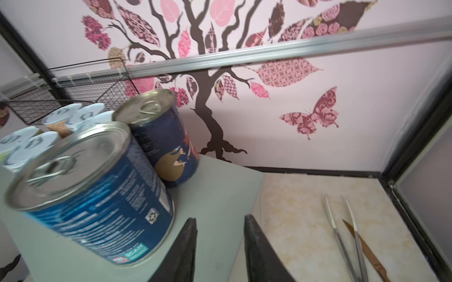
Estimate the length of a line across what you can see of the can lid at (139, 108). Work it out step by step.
True span ≈ 7.1 cm
Edges: (112, 118), (174, 97)
Span in the image = sqrt((174 - 112)^2 + (118 - 97)^2) = 65 px
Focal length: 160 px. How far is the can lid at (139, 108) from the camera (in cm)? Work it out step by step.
Depth = focal length * true span / span in the image = 160 * 7.1 / 65 = 17.5 cm
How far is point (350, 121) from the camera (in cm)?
50.3
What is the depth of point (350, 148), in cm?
55.4
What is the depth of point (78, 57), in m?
0.54
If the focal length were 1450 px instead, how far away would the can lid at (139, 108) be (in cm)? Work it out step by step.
Depth = focal length * true span / span in the image = 1450 * 7.1 / 65 = 158.4 cm
